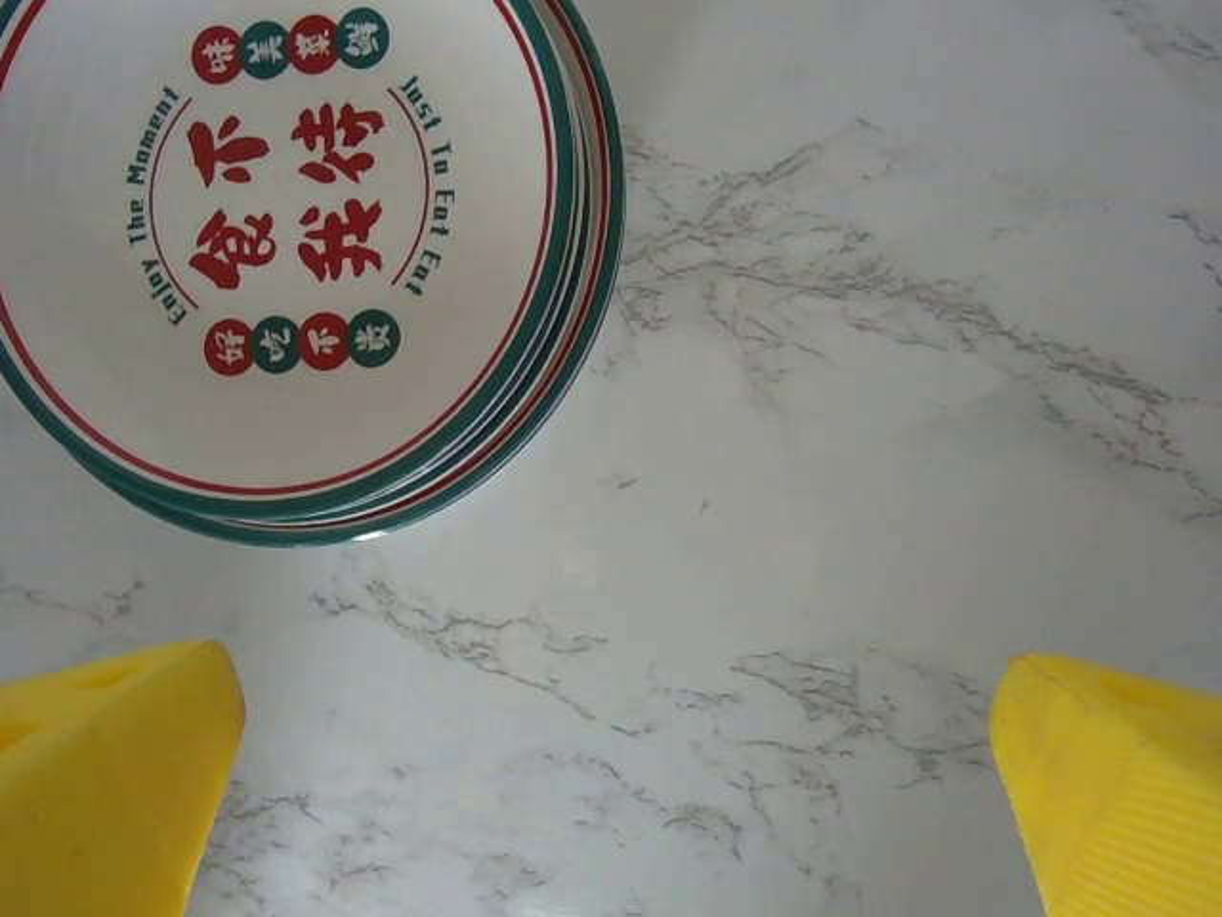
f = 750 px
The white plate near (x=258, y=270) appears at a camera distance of 21.6 centimetres.
